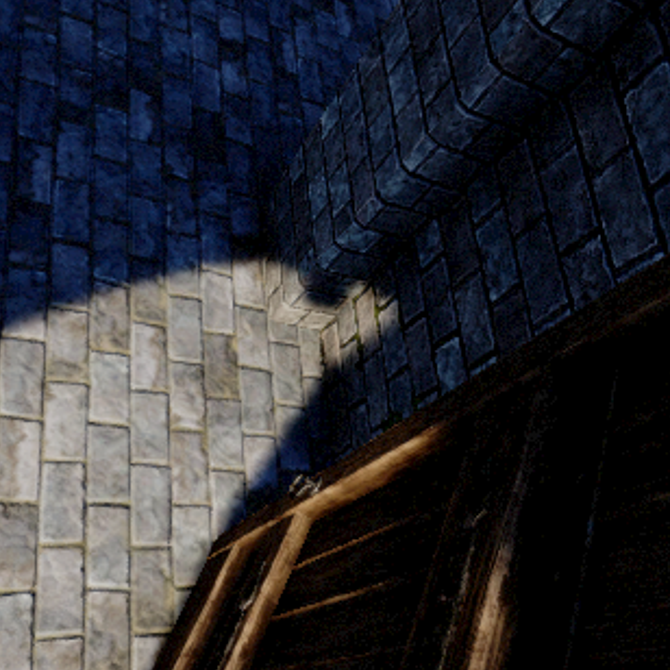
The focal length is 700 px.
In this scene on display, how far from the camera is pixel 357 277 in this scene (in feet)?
11.8

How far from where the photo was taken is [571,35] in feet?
7.97

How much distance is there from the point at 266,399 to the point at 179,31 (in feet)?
8.04

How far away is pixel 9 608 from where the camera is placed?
2.65 metres

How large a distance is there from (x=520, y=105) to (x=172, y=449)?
2.10 metres

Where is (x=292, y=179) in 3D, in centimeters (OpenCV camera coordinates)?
(-23, -81, 392)

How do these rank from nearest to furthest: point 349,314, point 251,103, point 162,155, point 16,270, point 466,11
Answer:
point 466,11 → point 16,270 → point 349,314 → point 162,155 → point 251,103

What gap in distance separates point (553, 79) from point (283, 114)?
8.15ft

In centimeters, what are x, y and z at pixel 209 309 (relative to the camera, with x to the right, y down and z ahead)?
(-66, -11, 377)

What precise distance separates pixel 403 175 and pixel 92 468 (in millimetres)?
1850

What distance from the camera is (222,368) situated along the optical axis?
364 cm

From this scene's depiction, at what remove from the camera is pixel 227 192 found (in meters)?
4.21

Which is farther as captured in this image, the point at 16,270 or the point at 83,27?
the point at 83,27

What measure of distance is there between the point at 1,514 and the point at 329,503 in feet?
4.79

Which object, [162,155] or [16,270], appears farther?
[162,155]

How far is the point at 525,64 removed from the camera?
2516 mm

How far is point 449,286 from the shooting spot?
303 centimetres

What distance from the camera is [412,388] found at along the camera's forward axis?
3151 millimetres

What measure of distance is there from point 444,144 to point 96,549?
7.22 feet

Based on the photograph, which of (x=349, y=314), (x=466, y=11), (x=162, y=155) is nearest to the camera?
(x=466, y=11)

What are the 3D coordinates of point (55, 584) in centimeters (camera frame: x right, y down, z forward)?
(-115, 103, 277)

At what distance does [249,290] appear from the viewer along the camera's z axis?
396 centimetres

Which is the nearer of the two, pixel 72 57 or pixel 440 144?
pixel 440 144
